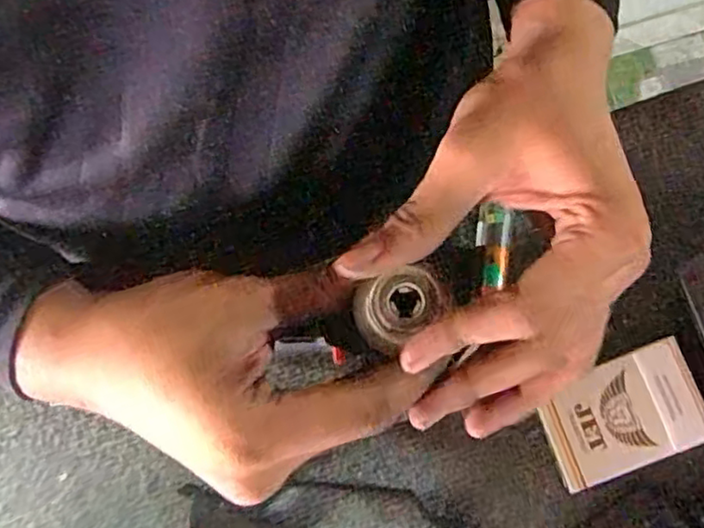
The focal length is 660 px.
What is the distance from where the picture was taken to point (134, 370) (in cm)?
26.8

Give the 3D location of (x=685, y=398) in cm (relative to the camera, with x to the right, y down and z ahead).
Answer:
(18.8, 7.5, 35.2)

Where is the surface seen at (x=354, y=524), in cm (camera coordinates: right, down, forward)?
(0.5, 15.1, 39.5)

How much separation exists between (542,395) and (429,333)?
7.5 cm

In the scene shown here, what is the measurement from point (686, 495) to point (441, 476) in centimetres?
13.7

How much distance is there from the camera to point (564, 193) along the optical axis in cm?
23.7

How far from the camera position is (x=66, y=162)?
0.829 ft

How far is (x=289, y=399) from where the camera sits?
25.5cm

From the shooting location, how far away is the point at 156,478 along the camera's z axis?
1.356 feet

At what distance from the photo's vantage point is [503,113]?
25.1 cm

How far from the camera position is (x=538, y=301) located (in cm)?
23.9

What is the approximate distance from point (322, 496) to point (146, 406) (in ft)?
0.544

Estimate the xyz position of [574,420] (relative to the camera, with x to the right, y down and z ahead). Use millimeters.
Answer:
(126, 87, 361)

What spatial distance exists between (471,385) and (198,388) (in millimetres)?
104

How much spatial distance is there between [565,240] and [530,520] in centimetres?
21.5

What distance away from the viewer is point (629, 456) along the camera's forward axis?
0.352m

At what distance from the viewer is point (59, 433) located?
0.430m
